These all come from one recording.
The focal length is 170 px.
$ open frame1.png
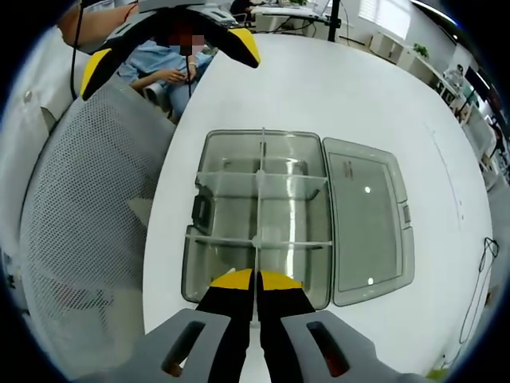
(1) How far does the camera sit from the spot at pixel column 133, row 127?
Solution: About 17.6 cm.
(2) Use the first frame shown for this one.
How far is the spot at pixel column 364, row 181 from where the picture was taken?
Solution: About 15.7 cm.
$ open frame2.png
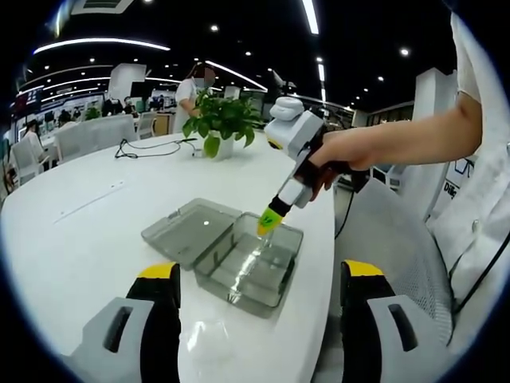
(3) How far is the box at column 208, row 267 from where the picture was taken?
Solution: About 22.2 cm.
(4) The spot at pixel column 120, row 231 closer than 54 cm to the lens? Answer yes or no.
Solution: Yes.
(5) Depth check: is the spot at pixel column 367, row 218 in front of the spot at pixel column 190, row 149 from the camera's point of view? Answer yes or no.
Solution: Yes.
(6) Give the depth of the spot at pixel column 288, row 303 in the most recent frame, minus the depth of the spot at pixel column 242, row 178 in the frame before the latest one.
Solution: 5.3 cm.
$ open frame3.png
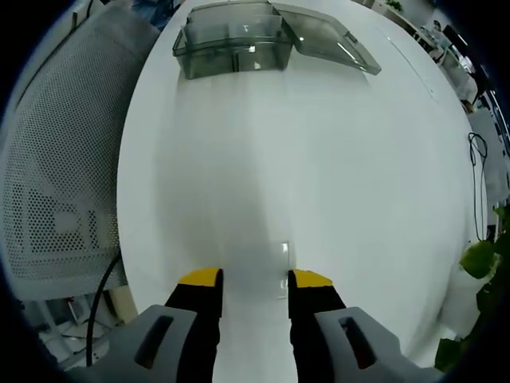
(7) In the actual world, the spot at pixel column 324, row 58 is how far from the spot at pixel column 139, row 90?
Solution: About 21.8 cm.
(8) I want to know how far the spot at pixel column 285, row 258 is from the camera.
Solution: About 12.2 cm.
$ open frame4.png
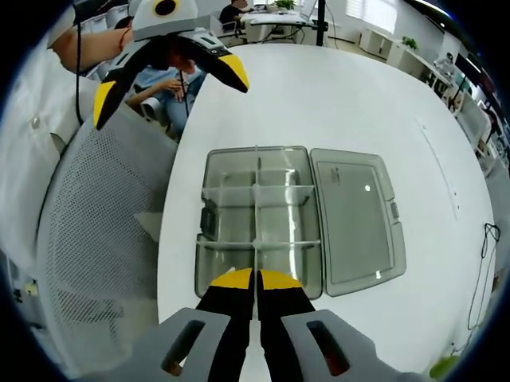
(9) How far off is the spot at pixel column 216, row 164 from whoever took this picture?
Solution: About 19.6 cm.
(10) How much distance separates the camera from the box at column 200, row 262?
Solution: About 14.3 cm.
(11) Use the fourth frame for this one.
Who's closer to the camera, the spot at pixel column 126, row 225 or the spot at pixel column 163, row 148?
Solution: The spot at pixel column 126, row 225.
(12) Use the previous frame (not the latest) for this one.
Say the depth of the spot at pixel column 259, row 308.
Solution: About 11.6 cm.
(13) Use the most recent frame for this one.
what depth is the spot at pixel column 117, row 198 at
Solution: About 18.4 cm.
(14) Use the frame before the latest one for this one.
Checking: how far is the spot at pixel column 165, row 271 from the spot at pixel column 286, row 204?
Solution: About 11.6 cm.
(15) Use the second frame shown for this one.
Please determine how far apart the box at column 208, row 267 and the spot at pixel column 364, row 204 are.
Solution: About 36.5 cm.
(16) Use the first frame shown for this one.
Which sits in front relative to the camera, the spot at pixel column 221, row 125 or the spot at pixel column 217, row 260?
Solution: The spot at pixel column 217, row 260.
